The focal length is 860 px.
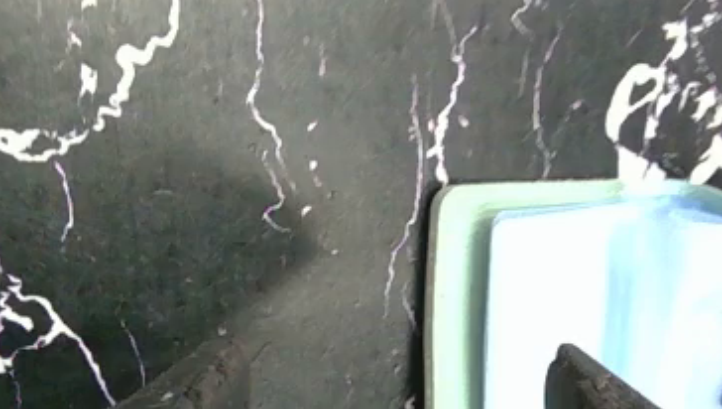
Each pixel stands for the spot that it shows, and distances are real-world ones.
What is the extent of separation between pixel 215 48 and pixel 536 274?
90 mm

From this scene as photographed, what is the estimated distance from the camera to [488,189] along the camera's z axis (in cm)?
19.2

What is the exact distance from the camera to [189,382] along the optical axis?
120 millimetres

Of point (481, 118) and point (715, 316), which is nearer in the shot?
point (481, 118)

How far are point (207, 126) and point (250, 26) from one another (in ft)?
0.07

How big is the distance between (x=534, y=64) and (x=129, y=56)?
0.09 m

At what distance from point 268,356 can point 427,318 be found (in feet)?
0.12

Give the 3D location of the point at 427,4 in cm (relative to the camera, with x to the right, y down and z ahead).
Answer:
(1.4, -4.1, 17.9)

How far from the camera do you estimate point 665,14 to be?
0.21m

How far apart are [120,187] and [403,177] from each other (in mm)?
59

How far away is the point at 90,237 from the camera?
15.4 centimetres

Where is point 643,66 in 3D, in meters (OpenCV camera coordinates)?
(0.071, -0.034, 0.212)

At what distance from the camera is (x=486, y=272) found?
191 mm

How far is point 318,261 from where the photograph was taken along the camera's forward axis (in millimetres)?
178

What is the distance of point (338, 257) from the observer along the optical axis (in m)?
0.18

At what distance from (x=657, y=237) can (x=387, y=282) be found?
0.07 m

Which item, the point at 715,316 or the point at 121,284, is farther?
the point at 715,316

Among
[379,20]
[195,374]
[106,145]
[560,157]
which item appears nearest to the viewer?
[195,374]

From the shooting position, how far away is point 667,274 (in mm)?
208

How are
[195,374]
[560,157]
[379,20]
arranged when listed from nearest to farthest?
[195,374]
[379,20]
[560,157]

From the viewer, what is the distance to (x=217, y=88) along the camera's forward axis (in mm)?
160

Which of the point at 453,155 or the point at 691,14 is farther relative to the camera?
the point at 691,14

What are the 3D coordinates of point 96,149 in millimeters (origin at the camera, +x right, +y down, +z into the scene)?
(-46, -9, 152)
